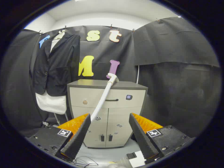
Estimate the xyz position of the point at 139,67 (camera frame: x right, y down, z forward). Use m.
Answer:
(0.409, -0.293, 1.056)

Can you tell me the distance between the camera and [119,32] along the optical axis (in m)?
0.96

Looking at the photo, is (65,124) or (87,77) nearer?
(65,124)

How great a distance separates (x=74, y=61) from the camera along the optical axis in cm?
54.2

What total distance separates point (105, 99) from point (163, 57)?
672 millimetres

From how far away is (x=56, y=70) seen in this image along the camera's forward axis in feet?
1.49

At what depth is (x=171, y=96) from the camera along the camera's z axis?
541mm

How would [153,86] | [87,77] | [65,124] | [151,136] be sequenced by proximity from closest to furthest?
[151,136] → [65,124] → [153,86] → [87,77]

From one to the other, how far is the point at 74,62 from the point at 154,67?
83.4cm

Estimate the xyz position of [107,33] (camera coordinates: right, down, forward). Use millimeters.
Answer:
(-73, -951, 955)

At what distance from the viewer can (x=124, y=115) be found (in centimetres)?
50.8

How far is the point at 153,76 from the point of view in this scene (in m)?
0.78

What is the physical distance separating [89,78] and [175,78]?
1040 mm

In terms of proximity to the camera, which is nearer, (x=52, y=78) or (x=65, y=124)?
(x=65, y=124)

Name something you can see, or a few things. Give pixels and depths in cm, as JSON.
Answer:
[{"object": "white shirt", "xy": [52, 104], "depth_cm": 45.1}, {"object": "grey-topped cabinet", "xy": [107, 112], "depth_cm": 48.9}, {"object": "garment steamer", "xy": [105, 93], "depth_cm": 39.9}, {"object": "dark jacket", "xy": [56, 64], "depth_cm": 45.4}]

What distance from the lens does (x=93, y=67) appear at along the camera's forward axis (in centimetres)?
101.2

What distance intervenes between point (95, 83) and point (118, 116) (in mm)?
323

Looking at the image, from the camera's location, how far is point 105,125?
514 millimetres
